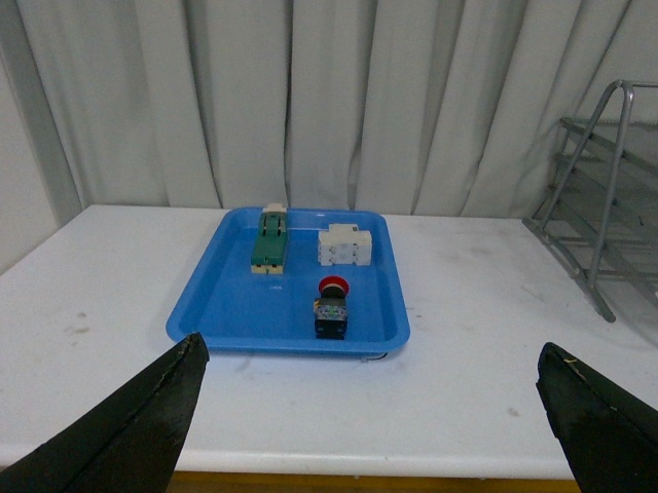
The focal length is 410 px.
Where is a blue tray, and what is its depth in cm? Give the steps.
Pixel: (243, 310)
Edges: (191, 276), (399, 286)
Span in pixels = √((399 - 191)² + (286 - 276)²) = 208 px
Actual span ≈ 26.2 cm
Depth = focal length · actual span / span in pixels = 410 · 26.2 / 208 = 51.6 cm
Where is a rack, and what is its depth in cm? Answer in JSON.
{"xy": [581, 211], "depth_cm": 59.4}
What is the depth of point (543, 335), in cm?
48.8
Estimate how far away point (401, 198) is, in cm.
72.5
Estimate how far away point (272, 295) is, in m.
0.54
